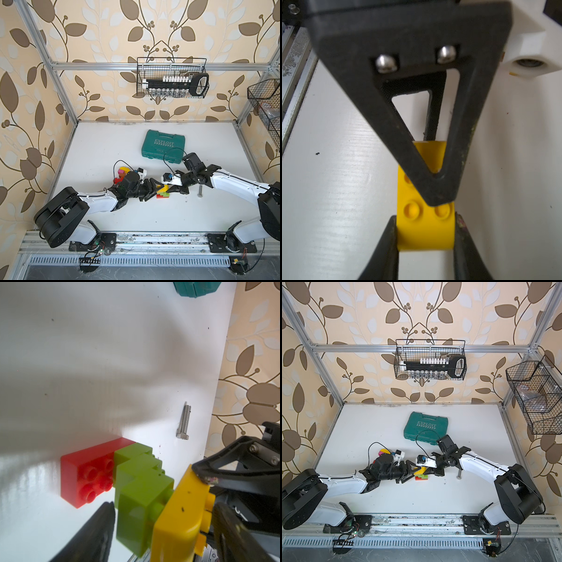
What distance is there between the red brick at x=86, y=473 and the yellow brick at x=180, y=512? -> 67mm
I'd like the distance from the camera to the red brick at x=86, y=473. -> 112mm
Between the spot at x=22, y=299 and the spot at x=92, y=295, what's closest to the camera? -> the spot at x=22, y=299
What's the distance to the spot at x=225, y=450 from the camera position? -> 130mm
Depth estimate for the yellow brick at x=180, y=512, please. -> 74mm
What distance is the spot at x=119, y=466 from the camera at? -> 113mm
